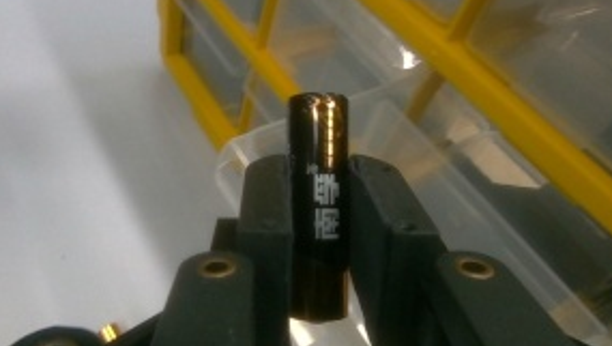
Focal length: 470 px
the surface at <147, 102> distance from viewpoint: 0.417 metres
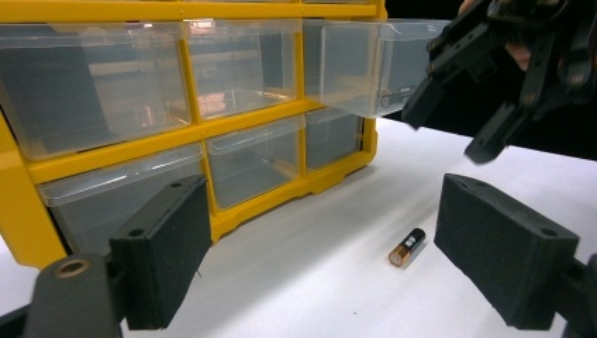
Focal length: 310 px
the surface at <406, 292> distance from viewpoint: 0.245 metres
